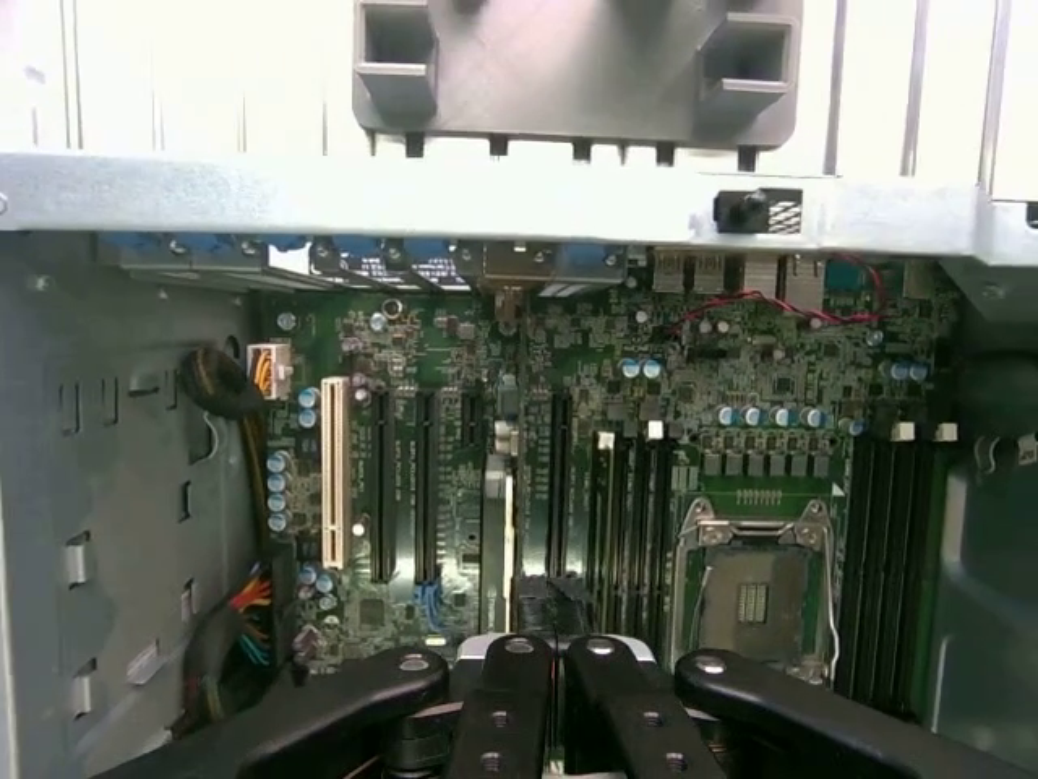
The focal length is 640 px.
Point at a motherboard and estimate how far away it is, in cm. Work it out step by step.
Position in the image: (639, 438)
Opposite edges: (269, 455), (853, 469)
Span in the image = sqrt((853 - 269)**2 + (469 - 455)**2) = 584 px
True span ~ 27.3 cm
Depth = focal length * true span / span in the image = 640 * 27.3 / 584 = 29.9 cm
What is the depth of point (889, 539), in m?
0.304
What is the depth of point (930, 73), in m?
0.303
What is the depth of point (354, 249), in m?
0.171
